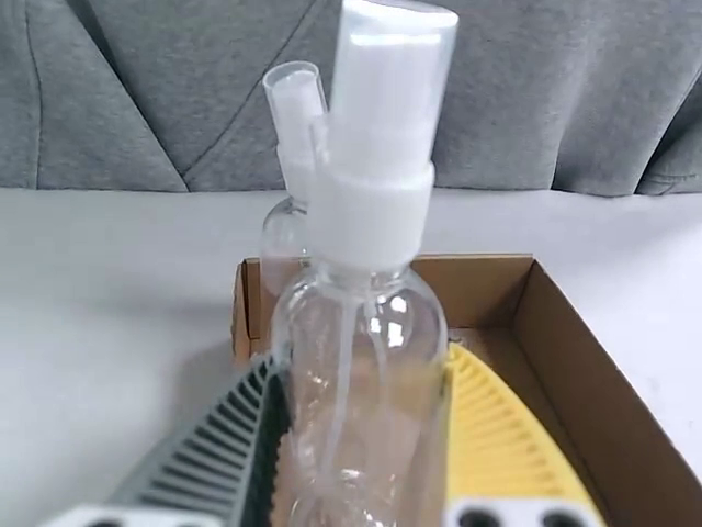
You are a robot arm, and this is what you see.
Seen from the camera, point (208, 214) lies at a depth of 391 mm.
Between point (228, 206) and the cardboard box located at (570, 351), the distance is 282 mm.
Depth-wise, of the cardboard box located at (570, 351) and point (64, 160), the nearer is the cardboard box located at (570, 351).
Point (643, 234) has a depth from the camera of 391 mm.
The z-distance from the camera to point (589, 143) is 366 mm.
